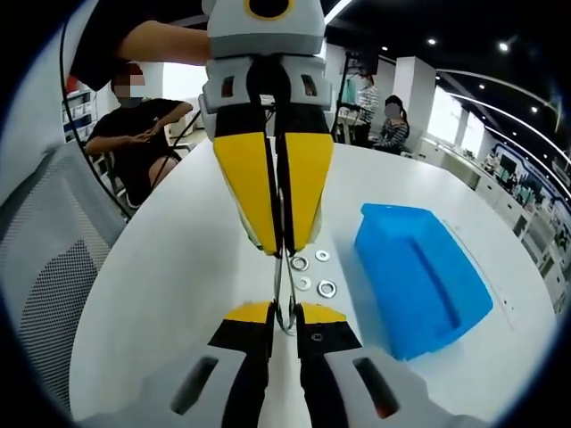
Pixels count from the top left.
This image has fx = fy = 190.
Query: Of the two, the spot at (396, 348) and the spot at (219, 275), which is closest to the camera?
Result: the spot at (396, 348)
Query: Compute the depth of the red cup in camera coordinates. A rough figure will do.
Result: no red cup in this image
Query: Locate a blue container with one point.
Result: (385, 239)
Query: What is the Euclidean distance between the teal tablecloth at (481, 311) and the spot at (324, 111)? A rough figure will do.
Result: teal tablecloth not visible
